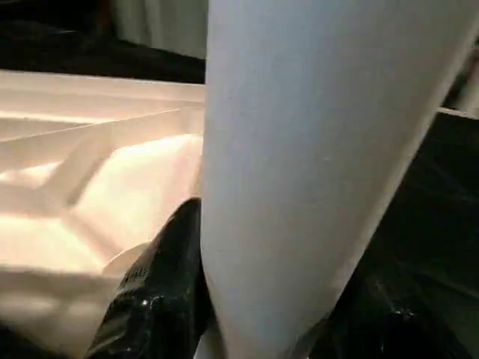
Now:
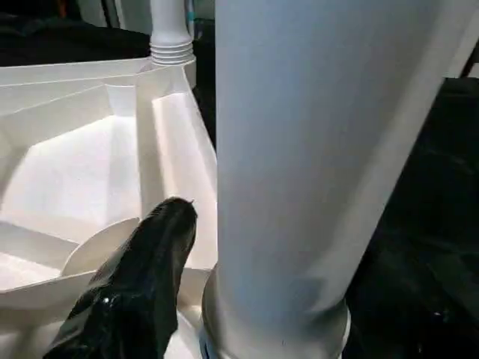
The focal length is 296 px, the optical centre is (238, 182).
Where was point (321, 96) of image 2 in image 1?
out of view
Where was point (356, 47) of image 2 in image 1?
out of view
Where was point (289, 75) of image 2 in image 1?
out of view
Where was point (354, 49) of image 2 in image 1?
out of view
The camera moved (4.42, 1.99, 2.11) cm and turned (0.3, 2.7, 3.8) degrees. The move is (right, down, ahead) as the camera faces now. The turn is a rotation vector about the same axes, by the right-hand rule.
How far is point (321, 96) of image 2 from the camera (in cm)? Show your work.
Same point in image 1: out of view, so can't triangulate
Depth ≈ 3.9 cm
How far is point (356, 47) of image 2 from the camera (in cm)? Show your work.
Same point in image 1: out of view, so can't triangulate
Depth ≈ 3.6 cm
